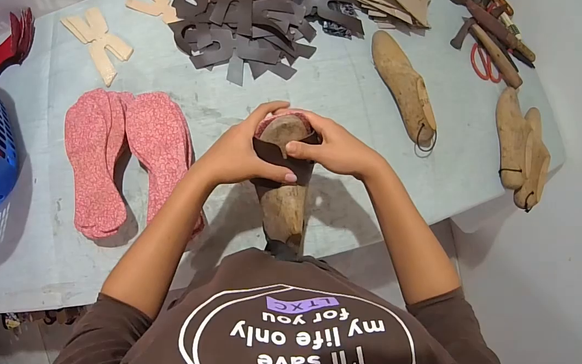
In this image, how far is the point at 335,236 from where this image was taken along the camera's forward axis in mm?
589

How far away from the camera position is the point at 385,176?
390 millimetres

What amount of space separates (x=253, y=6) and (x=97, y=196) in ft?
1.547

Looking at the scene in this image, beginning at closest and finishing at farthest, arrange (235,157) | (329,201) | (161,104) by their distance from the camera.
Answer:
(235,157) < (161,104) < (329,201)

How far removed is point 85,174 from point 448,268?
560mm

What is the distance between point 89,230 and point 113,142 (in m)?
0.157

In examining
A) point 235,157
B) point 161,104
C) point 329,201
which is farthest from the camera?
point 329,201

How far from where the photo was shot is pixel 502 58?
67.9 cm

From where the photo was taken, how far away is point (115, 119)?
521mm

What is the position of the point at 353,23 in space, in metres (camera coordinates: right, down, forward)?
(0.139, -0.332, 0.656)

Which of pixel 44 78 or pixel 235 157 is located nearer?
pixel 235 157

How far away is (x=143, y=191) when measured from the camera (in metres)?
0.562

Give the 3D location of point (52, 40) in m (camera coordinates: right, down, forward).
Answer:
(-0.540, -0.327, 0.582)

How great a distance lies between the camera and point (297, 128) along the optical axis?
0.406m

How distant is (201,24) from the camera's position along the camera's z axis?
61.9cm

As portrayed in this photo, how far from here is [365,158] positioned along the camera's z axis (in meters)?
0.396

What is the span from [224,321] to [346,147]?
0.835 ft

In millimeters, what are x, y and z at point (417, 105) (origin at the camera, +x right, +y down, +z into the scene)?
(244, -142, 603)

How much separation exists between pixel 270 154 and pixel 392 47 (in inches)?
16.08

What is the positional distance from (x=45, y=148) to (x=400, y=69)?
721mm

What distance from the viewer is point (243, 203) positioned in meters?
0.583

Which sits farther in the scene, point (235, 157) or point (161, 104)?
point (161, 104)
